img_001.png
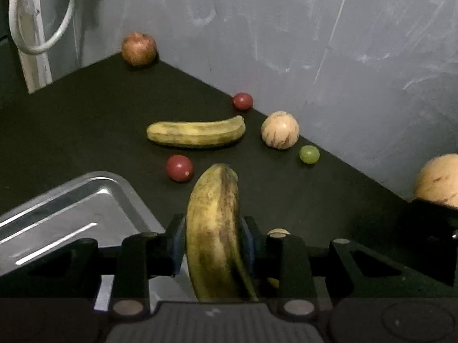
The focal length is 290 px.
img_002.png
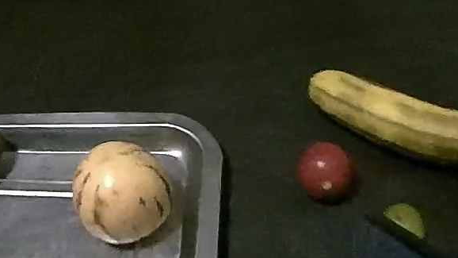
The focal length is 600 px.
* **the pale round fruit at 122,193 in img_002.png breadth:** 53 mm.
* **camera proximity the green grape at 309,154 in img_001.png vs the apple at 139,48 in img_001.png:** The green grape.
